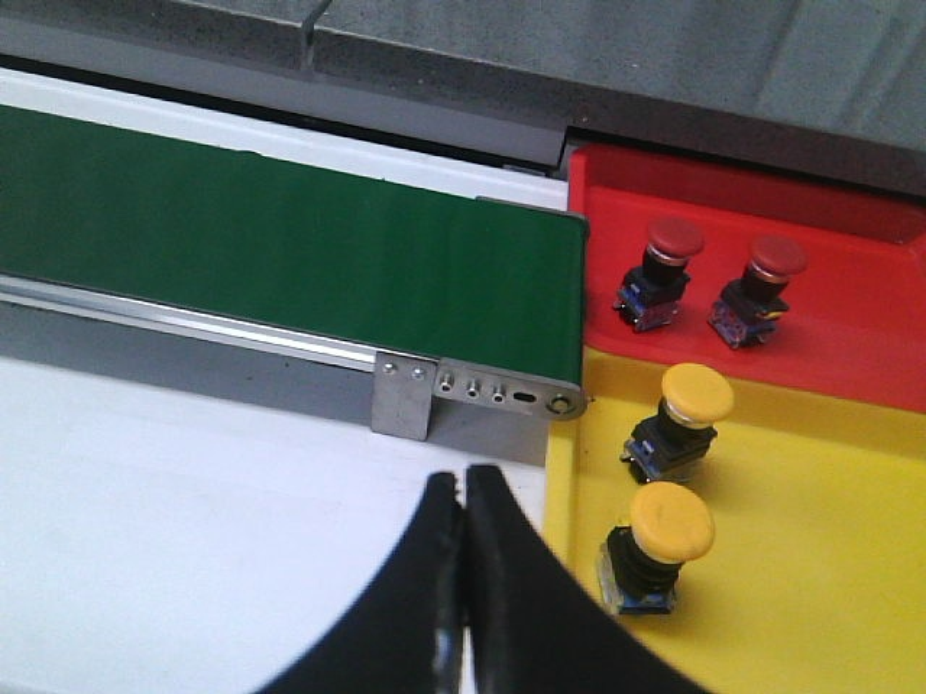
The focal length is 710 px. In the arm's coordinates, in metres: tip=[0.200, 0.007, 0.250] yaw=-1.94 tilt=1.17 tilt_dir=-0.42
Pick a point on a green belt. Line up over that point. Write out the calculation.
Green belt: at (290, 246)
Going straight down, the gripper lands: below the picture
Error right in the picture: about -0.087 m
Error up in the picture: about 0.277 m
Picture right, in the arm's axes = (cos(yaw), sin(yaw)) = (cos(-1.94), sin(-1.94)) = (-0.361, -0.933)
Picture up, in the arm's axes = (-sin(yaw), cos(yaw)) = (0.933, -0.361)
Move = error right * picture right + error up * picture up = -0.087 * (-0.361, -0.933) + 0.277 * (0.933, -0.361) = (0.290, -0.019) m
Goal = tip + move = (0.200, 0.007) + (0.290, -0.019) = (0.490, -0.012) m
Distance to move = sqrt(0.290^2 + (-0.019)^2) = 0.291 m
Lined up before the move (within 0.02 m)? 0.291 >= 0.02, so no
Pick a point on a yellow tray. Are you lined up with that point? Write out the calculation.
Yellow tray: at (812, 580)
Going straight down, the gripper lands: below the picture
Error right in the picture: about 0.210 m
Error up in the picture: about 0.123 m
Picture right, in the arm's axes = (cos(yaw), sin(yaw)) = (cos(-1.94), sin(-1.94)) = (-0.361, -0.933)
Picture up, in the arm's axes = (-sin(yaw), cos(yaw)) = (0.933, -0.361)
Move = error right * picture right + error up * picture up = 0.210 * (-0.361, -0.933) + 0.123 * (0.933, -0.361) = (0.039, -0.240) m
Goal = tip + move = (0.200, 0.007) + (0.039, -0.240) = (0.239, -0.233) m
Distance to move = sqrt(0.039^2 + (-0.240)^2) = 0.243 m
Lined up (within 0.02 m)? 0.243 >= 0.02, so no
